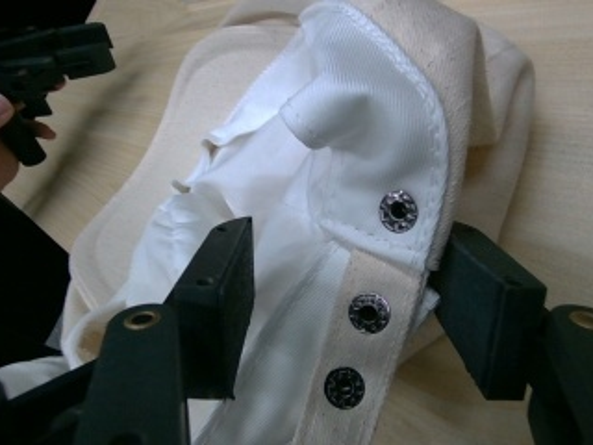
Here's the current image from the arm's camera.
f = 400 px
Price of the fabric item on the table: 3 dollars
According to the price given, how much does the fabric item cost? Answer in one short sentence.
The fabric item costs 3 dollars.
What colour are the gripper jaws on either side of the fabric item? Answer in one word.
Black
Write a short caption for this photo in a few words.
Gripper over a cap with snap fasteners
What's the distance to pixel (69, 43) from the camera position? In inches, please.
14.2 inches
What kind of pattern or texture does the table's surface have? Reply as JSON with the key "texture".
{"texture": "wood grain"}
